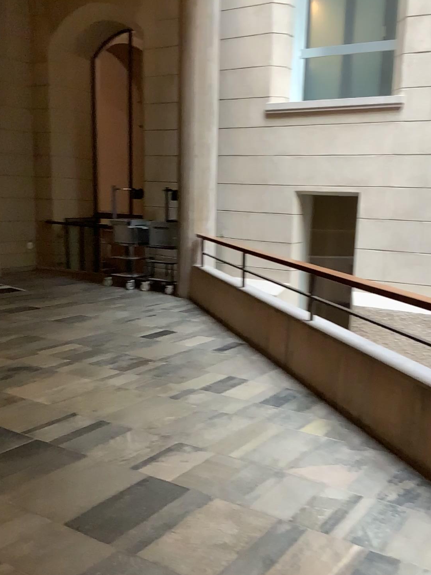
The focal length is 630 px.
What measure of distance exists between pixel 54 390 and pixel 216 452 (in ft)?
5.24

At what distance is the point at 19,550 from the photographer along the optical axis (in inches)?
102

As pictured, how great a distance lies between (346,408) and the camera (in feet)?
14.1

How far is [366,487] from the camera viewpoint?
3184mm

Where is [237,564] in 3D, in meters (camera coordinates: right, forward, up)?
(0.09, 2.50, -1.13)

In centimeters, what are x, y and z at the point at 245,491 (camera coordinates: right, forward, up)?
(15, 314, -104)

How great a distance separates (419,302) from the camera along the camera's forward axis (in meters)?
3.42

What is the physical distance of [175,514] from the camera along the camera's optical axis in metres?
2.89

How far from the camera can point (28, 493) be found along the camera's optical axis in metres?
3.08

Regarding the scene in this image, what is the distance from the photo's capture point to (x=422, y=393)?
11.3 feet

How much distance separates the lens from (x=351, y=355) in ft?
14.0

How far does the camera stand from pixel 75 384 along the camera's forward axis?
15.7 feet

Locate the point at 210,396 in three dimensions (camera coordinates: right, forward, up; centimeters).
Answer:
(-4, 460, -81)

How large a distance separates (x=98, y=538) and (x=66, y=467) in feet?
2.57
